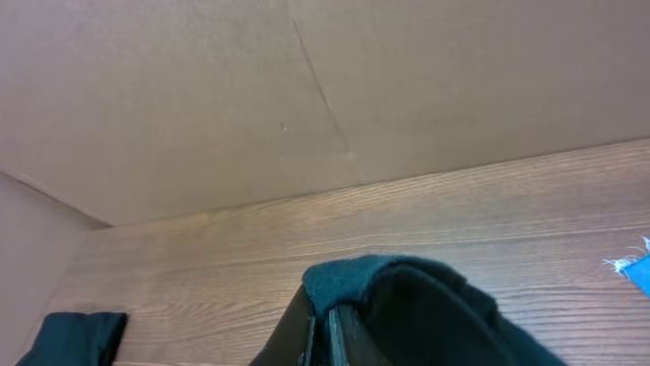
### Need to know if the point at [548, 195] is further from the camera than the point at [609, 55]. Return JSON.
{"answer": true}

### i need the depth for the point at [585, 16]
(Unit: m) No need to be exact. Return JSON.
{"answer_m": 0.44}

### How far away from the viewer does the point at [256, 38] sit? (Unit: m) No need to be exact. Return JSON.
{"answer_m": 0.51}

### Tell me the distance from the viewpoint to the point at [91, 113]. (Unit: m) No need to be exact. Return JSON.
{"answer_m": 0.67}

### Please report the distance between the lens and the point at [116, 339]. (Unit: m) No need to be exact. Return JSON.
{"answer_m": 0.75}

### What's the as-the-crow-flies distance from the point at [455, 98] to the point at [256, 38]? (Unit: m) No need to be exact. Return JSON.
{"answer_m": 0.34}

